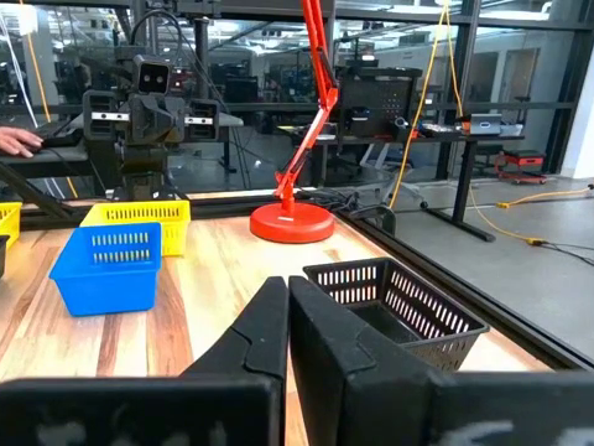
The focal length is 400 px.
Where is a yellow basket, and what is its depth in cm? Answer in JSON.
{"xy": [171, 212], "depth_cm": 67.0}
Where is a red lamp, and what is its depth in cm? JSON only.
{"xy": [288, 222], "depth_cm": 68.1}
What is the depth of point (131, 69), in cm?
58.7
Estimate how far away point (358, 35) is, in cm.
358.9
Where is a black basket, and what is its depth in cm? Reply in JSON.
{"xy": [376, 289], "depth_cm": 47.9}
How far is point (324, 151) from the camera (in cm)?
315.9
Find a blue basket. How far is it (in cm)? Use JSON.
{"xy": [118, 291], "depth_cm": 44.1}
